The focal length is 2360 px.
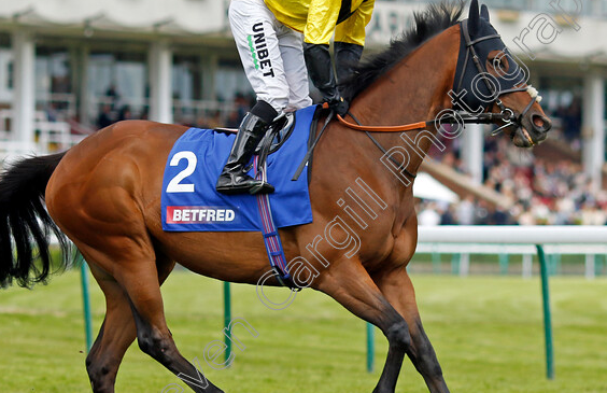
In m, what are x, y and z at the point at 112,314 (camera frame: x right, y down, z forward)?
(-0.86, 0.53, 10.60)

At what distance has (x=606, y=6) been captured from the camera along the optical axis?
2683 inches

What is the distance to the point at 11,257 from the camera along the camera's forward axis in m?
11.4

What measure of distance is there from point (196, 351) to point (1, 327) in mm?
3072

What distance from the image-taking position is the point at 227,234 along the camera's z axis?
1007cm

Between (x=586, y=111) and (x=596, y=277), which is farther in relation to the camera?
(x=586, y=111)

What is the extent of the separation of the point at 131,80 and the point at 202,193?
52.1m

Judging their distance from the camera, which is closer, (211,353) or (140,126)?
(140,126)

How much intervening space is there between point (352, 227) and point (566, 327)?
1494 centimetres

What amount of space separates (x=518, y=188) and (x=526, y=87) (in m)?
43.9

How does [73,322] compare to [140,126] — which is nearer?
[140,126]

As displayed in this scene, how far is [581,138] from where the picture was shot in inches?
2750

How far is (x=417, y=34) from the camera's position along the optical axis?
10378mm

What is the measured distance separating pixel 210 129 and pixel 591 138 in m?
58.7

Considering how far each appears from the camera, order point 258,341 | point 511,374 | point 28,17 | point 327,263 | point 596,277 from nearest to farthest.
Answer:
point 327,263 < point 511,374 < point 258,341 < point 596,277 < point 28,17

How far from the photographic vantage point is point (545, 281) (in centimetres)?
1553

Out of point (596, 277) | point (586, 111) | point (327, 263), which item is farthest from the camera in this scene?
point (586, 111)

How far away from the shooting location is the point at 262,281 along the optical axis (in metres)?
10.1

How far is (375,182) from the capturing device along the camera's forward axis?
9.77 metres

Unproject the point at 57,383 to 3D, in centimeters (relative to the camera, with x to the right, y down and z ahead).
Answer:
(-146, 111, 1404)

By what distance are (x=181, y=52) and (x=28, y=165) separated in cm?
5182

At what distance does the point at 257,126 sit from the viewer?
32.9 feet

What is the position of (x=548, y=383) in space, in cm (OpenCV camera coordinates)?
(157, 120, 1520)
